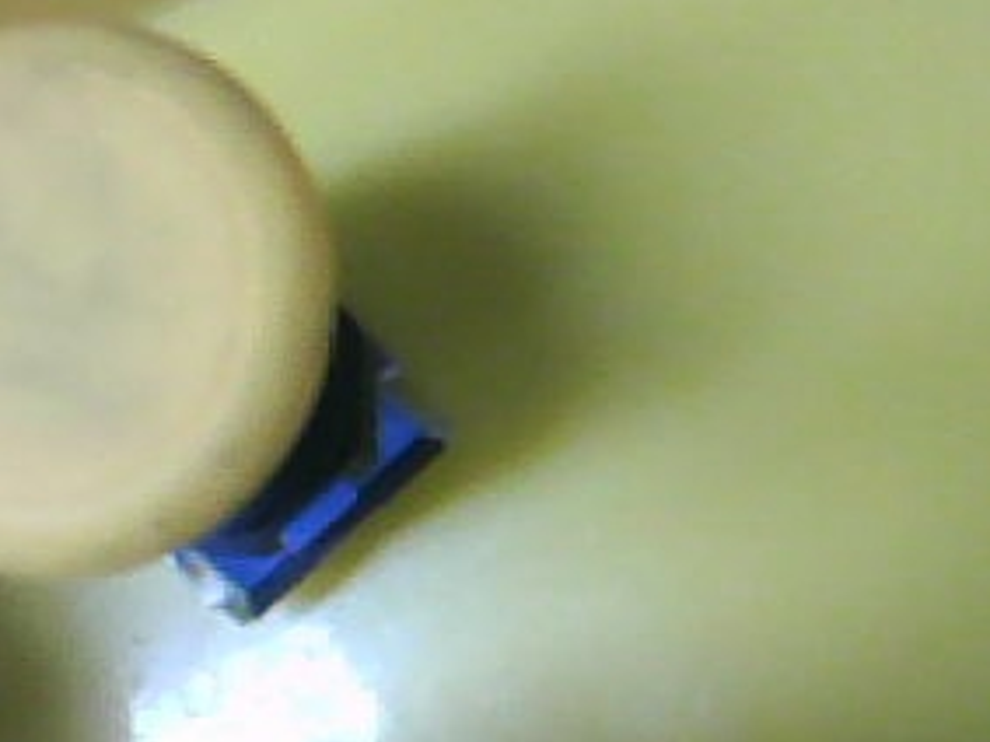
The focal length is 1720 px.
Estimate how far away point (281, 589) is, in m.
0.181
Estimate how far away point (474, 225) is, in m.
0.189
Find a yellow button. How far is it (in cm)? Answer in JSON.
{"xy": [68, 239], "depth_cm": 11.9}
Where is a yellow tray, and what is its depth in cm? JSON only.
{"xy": [858, 169], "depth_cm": 18.2}
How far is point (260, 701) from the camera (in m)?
0.192
